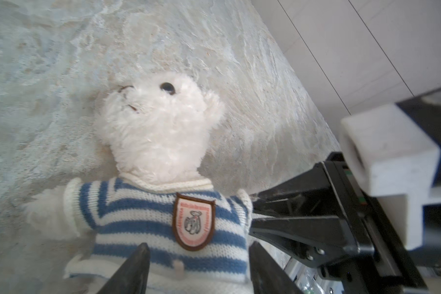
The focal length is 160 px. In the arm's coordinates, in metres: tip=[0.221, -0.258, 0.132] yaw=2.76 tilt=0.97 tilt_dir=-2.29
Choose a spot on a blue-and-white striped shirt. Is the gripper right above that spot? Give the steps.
Blue-and-white striped shirt: pixel (137, 221)
Going straight down, the gripper lands at: (182, 248)
Error right in the picture ≈ -0.030 m
Error up in the picture ≈ 0.017 m
Picture right, in the arm's axes = (cos(yaw), sin(yaw)) = (cos(2.76), sin(2.76)) = (-0.928, 0.372)
Picture up, in the arm's axes = (-sin(yaw), cos(yaw)) = (-0.372, -0.928)
Move = error right × picture right + error up × picture up = -0.030 × (-0.928, 0.372) + 0.017 × (-0.372, -0.928) = (0.022, -0.027) m
New position = tip + move = (0.221, -0.258) + (0.022, -0.027) = (0.243, -0.285) m
Length of the move = √(0.022² + (-0.027)²) = 0.035 m
Lined up (within 0.02 m)? 0.035 ≥ 0.02, so no
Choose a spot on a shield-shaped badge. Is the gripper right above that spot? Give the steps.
Shield-shaped badge: pixel (193, 221)
Going straight down, the gripper lands at: (182, 248)
Error right in the picture ≈ 0.007 m
Error up in the picture ≈ 0.017 m
Picture right, in the arm's axes = (cos(yaw), sin(yaw)) = (cos(2.76), sin(2.76)) = (-0.928, 0.372)
Picture up, in the arm's axes = (-sin(yaw), cos(yaw)) = (-0.372, -0.928)
Move = error right × picture right + error up × picture up = 0.007 × (-0.928, 0.372) + 0.017 × (-0.372, -0.928) = (-0.013, -0.013) m
New position = tip + move = (0.221, -0.258) + (-0.013, -0.013) = (0.208, -0.271) m
Length of the move = √((-0.013)² + (-0.013)²) = 0.018 m
Lined up (within 0.02 m)? 0.018 < 0.02, so yes
